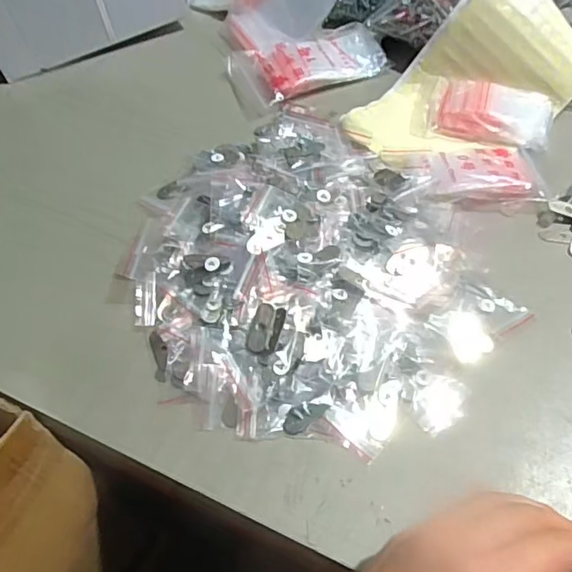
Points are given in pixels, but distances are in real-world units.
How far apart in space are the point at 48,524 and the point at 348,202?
288 mm

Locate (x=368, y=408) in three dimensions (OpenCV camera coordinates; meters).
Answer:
(0.051, 0.075, 0.331)

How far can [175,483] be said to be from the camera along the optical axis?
321 mm

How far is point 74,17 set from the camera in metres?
0.54

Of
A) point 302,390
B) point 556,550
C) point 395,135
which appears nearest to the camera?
point 556,550

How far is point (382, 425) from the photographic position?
32.6 cm

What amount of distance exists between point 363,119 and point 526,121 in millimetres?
135

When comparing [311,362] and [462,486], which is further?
[311,362]

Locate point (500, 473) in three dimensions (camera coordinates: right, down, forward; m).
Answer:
(0.125, 0.109, 0.310)

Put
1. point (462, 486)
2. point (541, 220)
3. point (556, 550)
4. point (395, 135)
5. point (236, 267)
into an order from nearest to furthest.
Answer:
1. point (556, 550)
2. point (462, 486)
3. point (236, 267)
4. point (541, 220)
5. point (395, 135)

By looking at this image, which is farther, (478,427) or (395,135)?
(395,135)

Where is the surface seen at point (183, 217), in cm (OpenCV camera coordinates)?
(-7.2, -4.7, 41.1)

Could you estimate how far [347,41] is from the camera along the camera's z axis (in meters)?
0.55

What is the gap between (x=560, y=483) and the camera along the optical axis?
0.30 m

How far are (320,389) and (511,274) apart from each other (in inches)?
6.60

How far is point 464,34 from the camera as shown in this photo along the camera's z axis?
1.598 ft

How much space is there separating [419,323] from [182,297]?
0.16 meters

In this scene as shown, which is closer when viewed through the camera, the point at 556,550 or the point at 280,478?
the point at 556,550

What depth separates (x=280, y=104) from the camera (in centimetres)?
51.0

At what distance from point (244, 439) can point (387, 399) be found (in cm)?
9.0

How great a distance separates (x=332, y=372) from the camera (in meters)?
0.34

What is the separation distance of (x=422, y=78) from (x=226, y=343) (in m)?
0.32

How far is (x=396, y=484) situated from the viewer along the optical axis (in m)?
0.31
